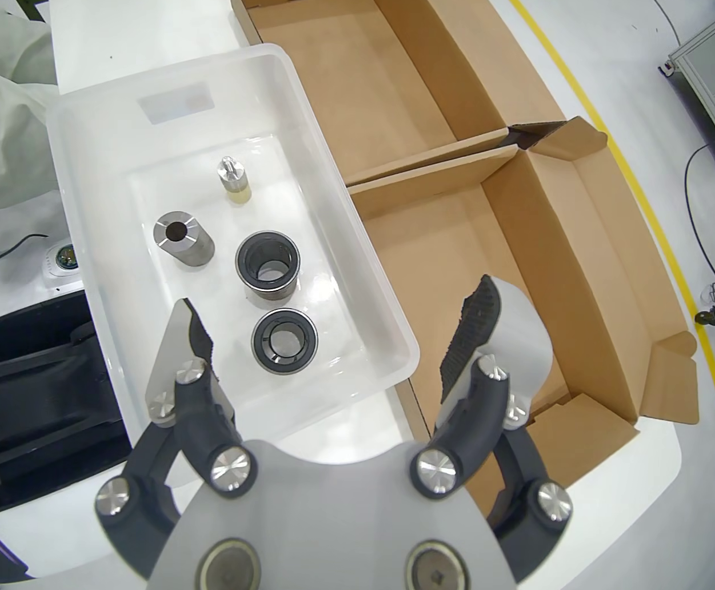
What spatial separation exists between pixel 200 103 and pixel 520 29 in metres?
2.001

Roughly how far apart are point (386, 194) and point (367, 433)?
24.3 centimetres

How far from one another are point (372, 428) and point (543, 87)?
0.586 meters

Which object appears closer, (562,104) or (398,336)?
(398,336)

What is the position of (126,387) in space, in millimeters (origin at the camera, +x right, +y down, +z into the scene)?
(-149, 60, 168)

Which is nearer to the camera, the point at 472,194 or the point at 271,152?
the point at 271,152

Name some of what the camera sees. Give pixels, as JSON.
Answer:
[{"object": "clear tray", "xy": [355, 231]}]

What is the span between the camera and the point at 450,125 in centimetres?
35.1

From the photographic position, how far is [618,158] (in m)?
1.385

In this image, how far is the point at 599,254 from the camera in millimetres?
355

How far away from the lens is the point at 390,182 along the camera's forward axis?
0.254m

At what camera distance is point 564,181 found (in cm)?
34.6

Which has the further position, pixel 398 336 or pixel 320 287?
pixel 320 287

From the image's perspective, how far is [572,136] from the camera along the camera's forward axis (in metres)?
0.315

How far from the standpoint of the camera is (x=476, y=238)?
1.112 ft

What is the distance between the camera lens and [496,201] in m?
0.341

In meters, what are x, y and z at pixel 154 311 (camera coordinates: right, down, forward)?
(-0.199, 0.017, 0.257)

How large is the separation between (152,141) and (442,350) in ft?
1.227
